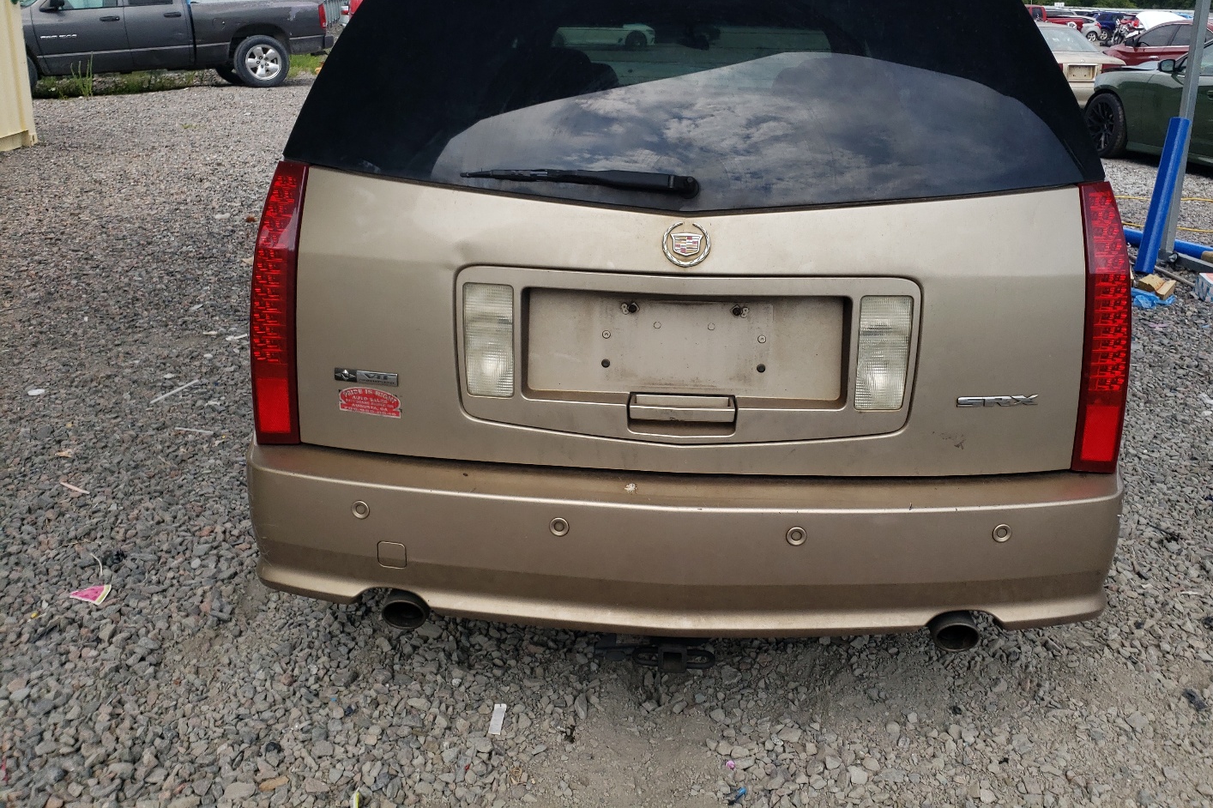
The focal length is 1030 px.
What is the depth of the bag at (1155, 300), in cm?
566.6
